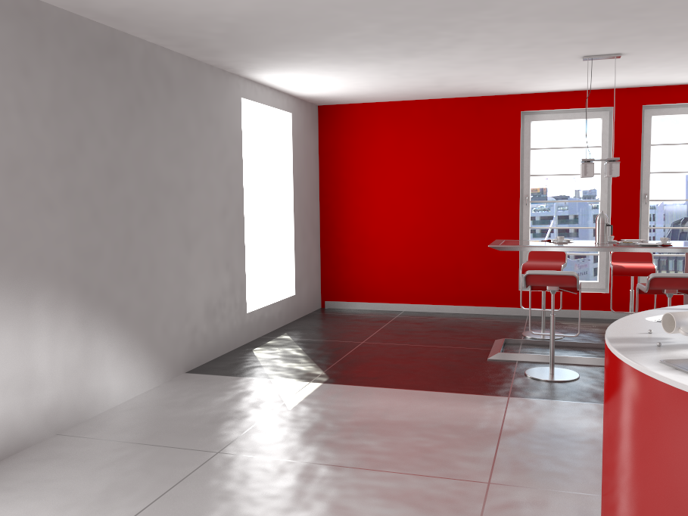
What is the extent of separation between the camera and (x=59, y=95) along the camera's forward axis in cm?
410

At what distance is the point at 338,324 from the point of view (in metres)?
7.60

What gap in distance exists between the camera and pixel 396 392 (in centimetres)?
491

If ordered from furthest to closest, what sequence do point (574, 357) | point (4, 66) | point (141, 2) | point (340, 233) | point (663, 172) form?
point (340, 233)
point (663, 172)
point (574, 357)
point (141, 2)
point (4, 66)

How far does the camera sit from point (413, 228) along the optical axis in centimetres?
831

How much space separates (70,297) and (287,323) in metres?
3.66

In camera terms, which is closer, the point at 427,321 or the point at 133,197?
the point at 133,197

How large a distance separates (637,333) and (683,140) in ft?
18.7

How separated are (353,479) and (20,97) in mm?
2795

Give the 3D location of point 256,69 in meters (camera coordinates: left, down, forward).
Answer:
(0.80, -1.72, 6.11)

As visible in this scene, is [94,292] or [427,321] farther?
[427,321]

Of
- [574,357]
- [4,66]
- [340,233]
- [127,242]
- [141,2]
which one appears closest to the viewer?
[4,66]

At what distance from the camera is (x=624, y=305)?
765cm

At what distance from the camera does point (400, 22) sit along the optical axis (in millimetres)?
4538

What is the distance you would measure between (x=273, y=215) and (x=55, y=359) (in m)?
4.05

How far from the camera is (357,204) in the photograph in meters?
8.49

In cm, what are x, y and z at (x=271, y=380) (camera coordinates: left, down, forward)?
(57, 96, 528)

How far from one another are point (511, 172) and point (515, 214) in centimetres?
50

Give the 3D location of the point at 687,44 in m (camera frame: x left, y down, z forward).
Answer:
(-2.72, -1.69, 5.32)

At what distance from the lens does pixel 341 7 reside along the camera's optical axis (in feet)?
13.7

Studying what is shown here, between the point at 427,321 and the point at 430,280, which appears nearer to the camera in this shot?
the point at 427,321

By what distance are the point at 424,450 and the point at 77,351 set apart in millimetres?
2271

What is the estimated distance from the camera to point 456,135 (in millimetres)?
8047
